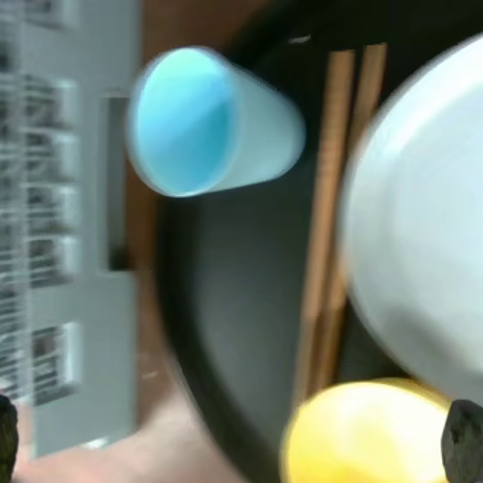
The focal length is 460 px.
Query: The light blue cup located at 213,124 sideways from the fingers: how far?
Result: 0.4 inches to the left.
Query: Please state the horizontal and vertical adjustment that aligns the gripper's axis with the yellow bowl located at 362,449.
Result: 3.3 inches to the right and 6.3 inches down.
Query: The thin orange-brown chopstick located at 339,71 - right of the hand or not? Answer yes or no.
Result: Yes.
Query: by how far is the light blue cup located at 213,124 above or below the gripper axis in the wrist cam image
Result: 1.0 inches up.
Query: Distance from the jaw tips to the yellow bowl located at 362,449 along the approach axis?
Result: 5.5 inches.
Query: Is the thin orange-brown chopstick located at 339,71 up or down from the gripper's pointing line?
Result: Up.
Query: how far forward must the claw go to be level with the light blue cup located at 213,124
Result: 8.9 inches.
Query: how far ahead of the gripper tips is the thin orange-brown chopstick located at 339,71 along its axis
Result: 8.7 inches.
